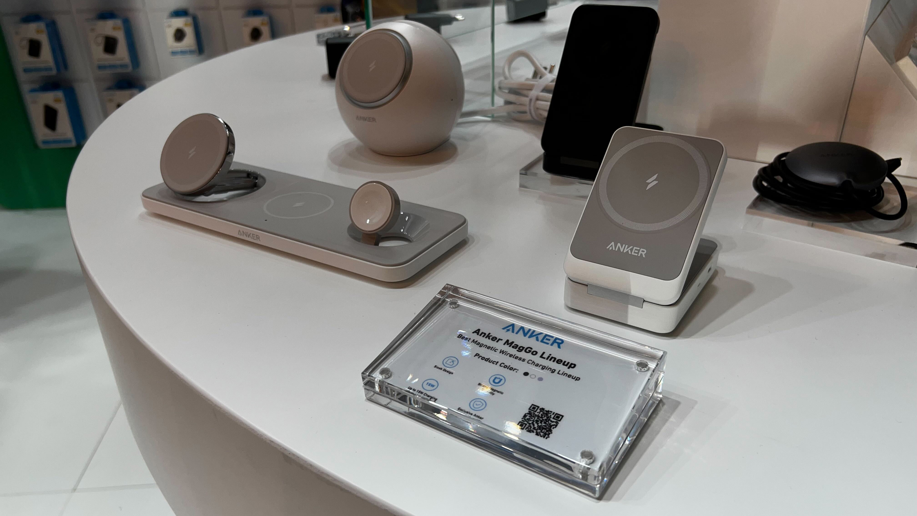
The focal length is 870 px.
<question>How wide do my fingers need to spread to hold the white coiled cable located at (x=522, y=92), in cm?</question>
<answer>roughly 5.8 centimeters</answer>
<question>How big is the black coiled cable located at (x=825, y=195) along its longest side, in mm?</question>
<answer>roughly 96 millimeters</answer>
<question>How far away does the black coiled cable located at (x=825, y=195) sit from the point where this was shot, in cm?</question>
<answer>roughly 52.6 centimeters</answer>
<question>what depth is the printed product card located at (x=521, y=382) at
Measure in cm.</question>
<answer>roughly 39.9 centimeters</answer>
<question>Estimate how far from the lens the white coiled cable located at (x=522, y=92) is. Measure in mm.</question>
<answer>roughly 737 millimeters</answer>
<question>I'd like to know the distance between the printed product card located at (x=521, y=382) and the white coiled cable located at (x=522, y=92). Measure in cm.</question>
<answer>roughly 39.2 centimeters</answer>
